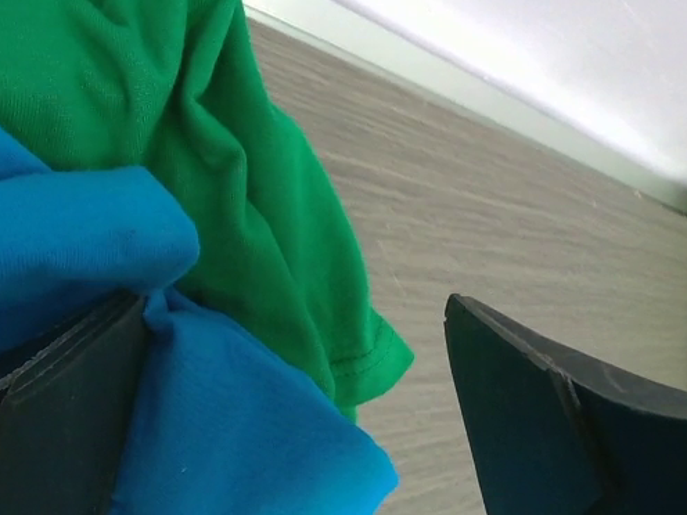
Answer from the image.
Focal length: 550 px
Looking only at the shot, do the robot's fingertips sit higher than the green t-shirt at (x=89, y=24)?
No.

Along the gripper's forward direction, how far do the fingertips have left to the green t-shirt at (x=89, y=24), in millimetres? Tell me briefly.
Estimated 45 millimeters.

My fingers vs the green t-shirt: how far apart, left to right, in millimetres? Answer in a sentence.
My estimate is 50 millimeters left.

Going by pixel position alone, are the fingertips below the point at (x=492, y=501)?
No.

